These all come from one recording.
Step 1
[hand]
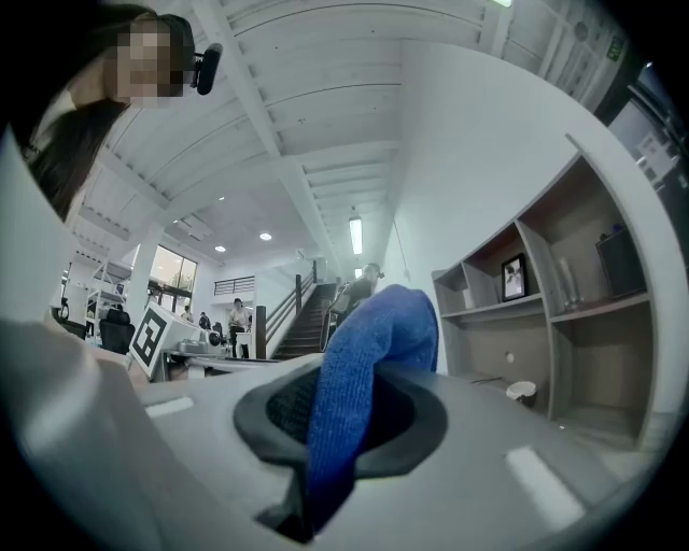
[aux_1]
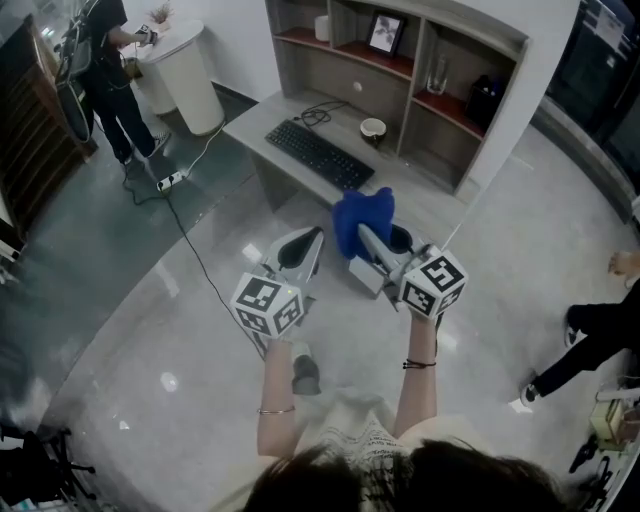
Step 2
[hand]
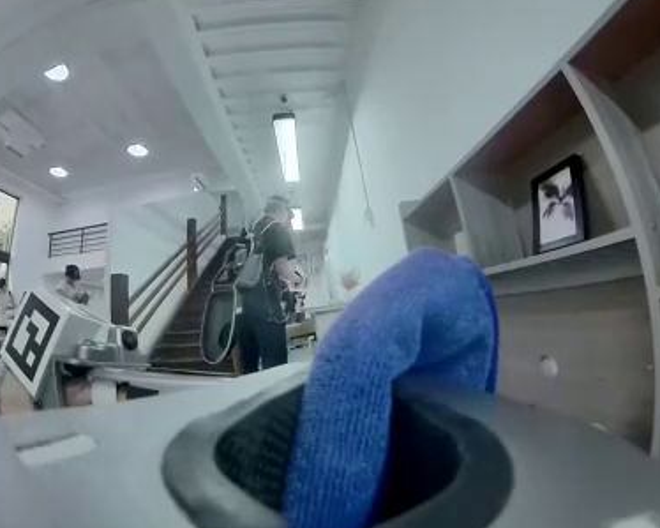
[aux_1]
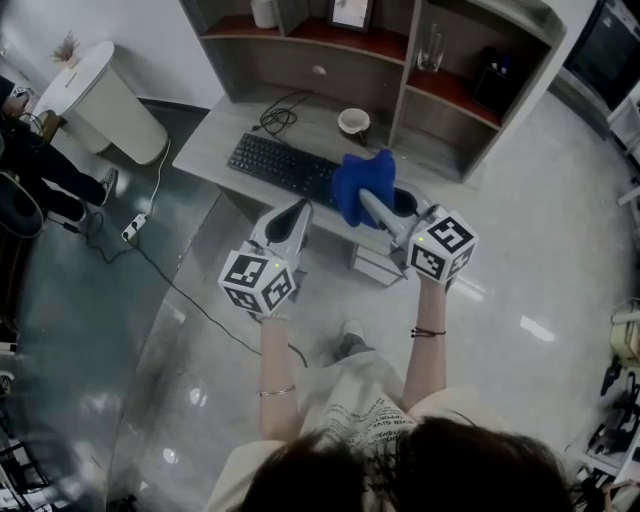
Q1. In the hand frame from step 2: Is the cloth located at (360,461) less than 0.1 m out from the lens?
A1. yes

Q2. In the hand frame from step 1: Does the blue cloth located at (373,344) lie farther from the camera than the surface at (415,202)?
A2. no

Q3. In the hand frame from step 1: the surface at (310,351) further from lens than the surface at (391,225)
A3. yes

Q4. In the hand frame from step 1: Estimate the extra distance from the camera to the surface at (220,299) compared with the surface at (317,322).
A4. 2.44 m

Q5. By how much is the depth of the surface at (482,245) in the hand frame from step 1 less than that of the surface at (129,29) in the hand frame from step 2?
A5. 0.58 m

